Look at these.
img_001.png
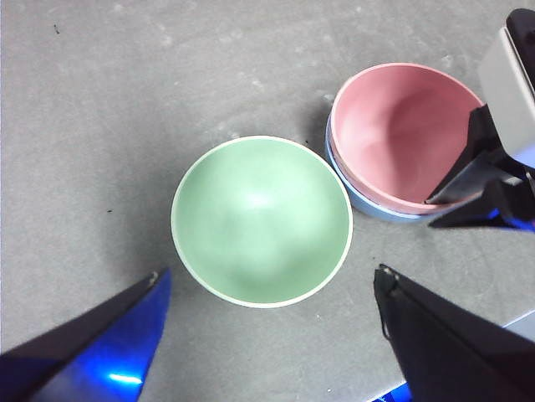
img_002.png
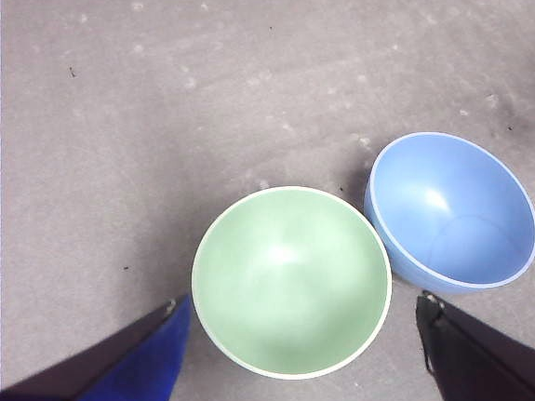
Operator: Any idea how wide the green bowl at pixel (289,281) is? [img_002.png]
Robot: 15 centimetres
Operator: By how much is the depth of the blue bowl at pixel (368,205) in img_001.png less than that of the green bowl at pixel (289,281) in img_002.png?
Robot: 6 centimetres
